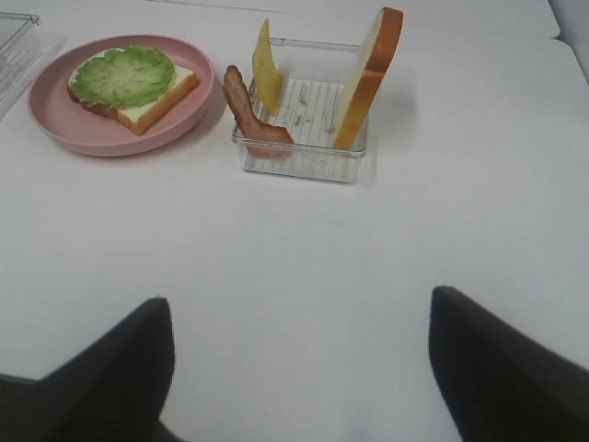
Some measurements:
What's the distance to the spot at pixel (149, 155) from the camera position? 19.6 in from the camera.
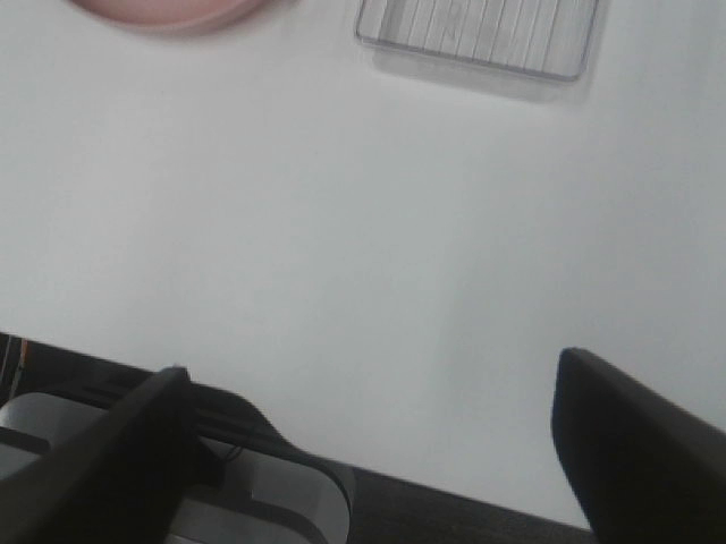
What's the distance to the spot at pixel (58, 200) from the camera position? 15.2 in from the camera.
